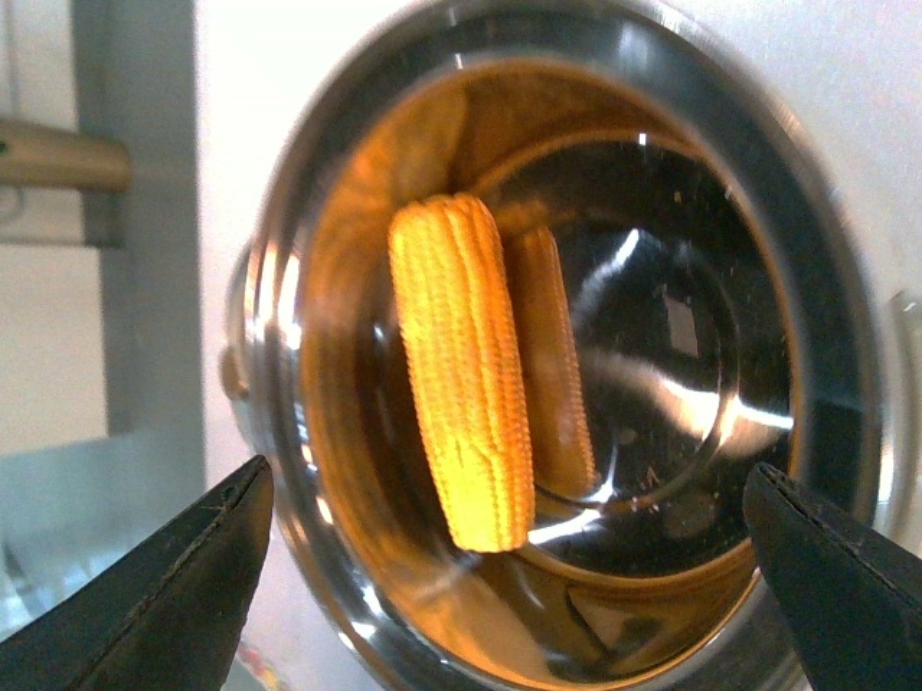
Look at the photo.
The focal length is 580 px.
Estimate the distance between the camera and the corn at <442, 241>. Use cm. 23.1 centimetres
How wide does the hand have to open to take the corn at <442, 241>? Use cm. 4.8 centimetres
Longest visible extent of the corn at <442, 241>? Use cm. 15.0 centimetres
